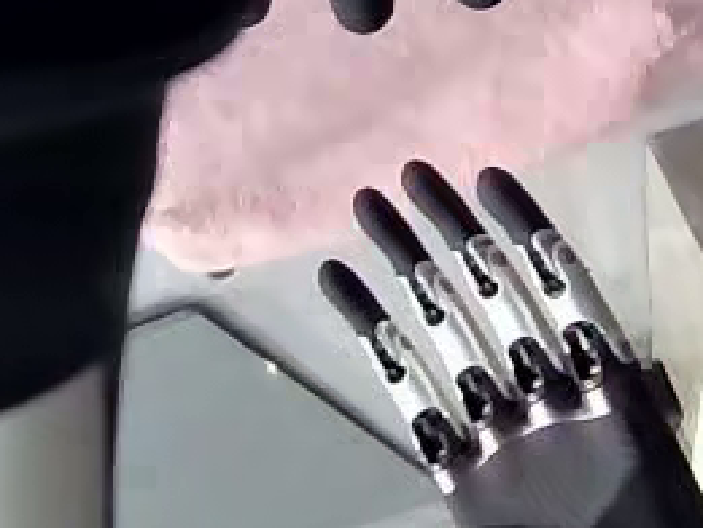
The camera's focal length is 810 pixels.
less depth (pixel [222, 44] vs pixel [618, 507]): pixel [222, 44]
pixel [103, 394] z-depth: 3.2 inches
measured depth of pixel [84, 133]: 2.4 inches
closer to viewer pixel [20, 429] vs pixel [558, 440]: pixel [20, 429]
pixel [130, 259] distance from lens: 3.0 inches
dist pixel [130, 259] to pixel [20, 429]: 0.7 inches
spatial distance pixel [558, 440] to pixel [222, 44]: 9.1 inches
